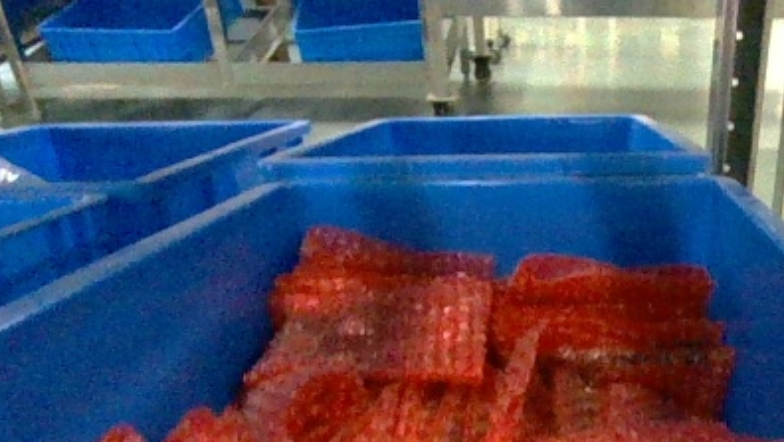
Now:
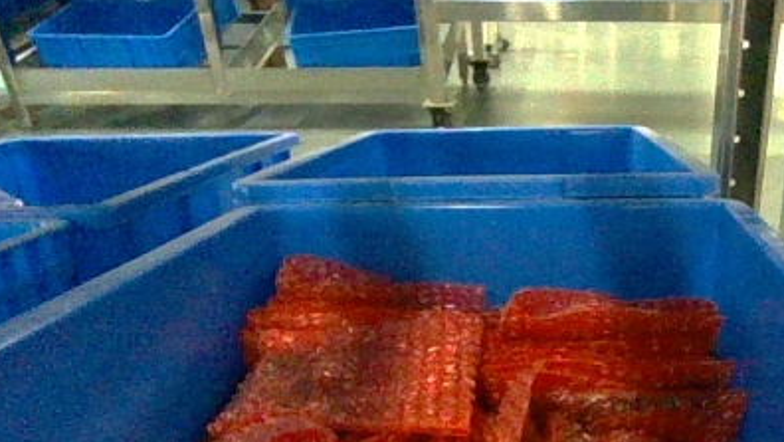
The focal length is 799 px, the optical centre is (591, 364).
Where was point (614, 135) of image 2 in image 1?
[614, 124]
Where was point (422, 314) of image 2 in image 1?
[436, 279]
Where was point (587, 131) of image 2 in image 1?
[587, 120]
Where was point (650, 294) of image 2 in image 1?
[647, 262]
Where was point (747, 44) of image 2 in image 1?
[740, 36]
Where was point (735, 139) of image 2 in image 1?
[729, 127]
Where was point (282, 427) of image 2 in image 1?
[313, 372]
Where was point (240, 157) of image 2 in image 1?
[258, 142]
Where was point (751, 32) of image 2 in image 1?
[743, 25]
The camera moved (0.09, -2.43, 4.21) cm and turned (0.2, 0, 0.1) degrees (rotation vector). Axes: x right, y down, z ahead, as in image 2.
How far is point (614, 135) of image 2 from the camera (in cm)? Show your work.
In image 1: (614, 124)
Lens distortion: small
Corrected for the turn = (614, 124) rotated by (-0.2, 0, -0.1) degrees = (614, 127)
Parallax in y = 127 - 135 = -8 px, too small to triangulate
Estimated depth: about 101.1 cm
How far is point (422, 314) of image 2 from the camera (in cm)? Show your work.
In image 1: (436, 279)
Lens distortion: small
Corrected for the turn = (436, 279) rotated by (-0.2, 0, -0.1) degrees = (436, 282)
Parallax in y = 282 - 314 = -32 px
Pixels from centre = 282 - 364 = -82 px
Depth = (focal length * move down - pixels from centre * move ahead) / parallax = (799 * (-2.43) - (-82) * 4.21) / (-32) = (-1941.57 - (-345.22)) / (-32) = -1596.35 / (-32) = 49.9 cm
